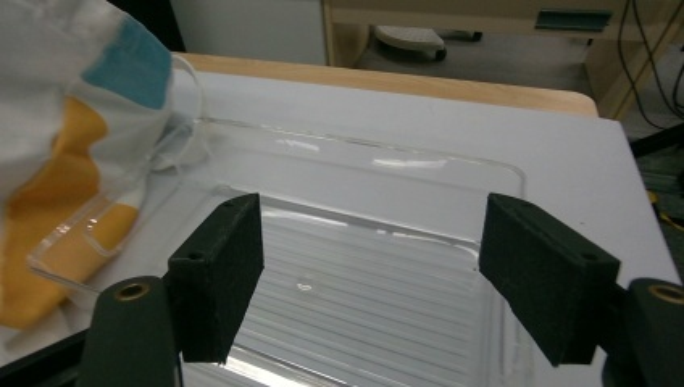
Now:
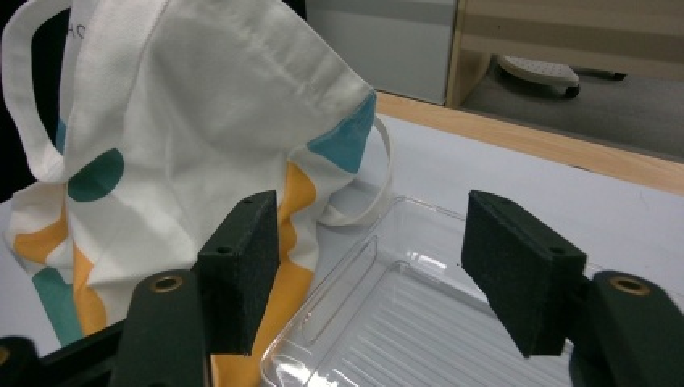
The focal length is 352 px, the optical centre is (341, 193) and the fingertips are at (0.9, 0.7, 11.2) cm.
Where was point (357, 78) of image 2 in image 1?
[105, 4]
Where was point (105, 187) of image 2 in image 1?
out of view
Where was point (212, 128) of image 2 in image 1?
out of view
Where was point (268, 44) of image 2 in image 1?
out of view
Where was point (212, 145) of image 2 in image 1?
out of view
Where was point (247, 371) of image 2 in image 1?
[43, 288]
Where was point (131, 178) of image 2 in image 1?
out of view
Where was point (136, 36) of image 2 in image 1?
out of view
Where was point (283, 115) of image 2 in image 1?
[28, 40]
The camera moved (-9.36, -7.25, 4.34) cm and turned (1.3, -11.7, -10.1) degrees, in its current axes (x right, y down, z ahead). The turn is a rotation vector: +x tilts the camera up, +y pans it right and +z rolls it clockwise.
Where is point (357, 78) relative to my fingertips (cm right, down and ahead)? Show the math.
In image 1: (105, 4)
Lens distortion: small
Corrected for the turn = (105, 4) rotated by (-1.3, 11.7, 10.1) degrees = (230, 3)
Shift in x = 230 − 357 = -127 px
Pixels from centre = 230 − 341 = -111 px
Depth = (focal length × move right − pixels from centre × move ahead) ÷ shift = (352 × (-9.36) − (-111) × 4.34) ÷ (-127) = (-3294.72 − (-481.74)) ÷ (-127) = -2812.98 ÷ (-127) = 22.1 cm
Right of the camera = (x − centre x) × depth ÷ focal length = (357 − 341) × 22.1 ÷ 352 = 1.0 cm
Down from the camera = (y − centre y) × depth ÷ focal length = (78 − 193) × 22.1 ÷ 352 = -7.2 cm
From the fingertips = (right, down, depth) − fingertips = (1.0, -7.2, 22.1) − (0.9, 0.7, 11.2) = (0.1, -7.9, 10.9) cm
Would closing now pinch that exact spot? no
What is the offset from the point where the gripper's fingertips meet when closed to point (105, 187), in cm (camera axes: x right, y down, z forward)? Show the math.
In image 1: out of view, so can't triangulate
Depth ≈ 21.6 cm
Right of the camera = (x − centre x) × depth ÷ focal length = (105 − 341) × 21.6 ÷ 352 = -14.5 cm
Down from the camera = (y − centre y) × depth ÷ focal length = (187 − 193) × 21.6 ÷ 352 = -0.4 cm
From the fingertips = (right, down, depth) − fingertips = (-14.5, -0.4, 21.6) − (0.9, 0.7, 11.2) = (-15.4, -1.1, 10.4) cm
Would closing now pinch that exact spot? no
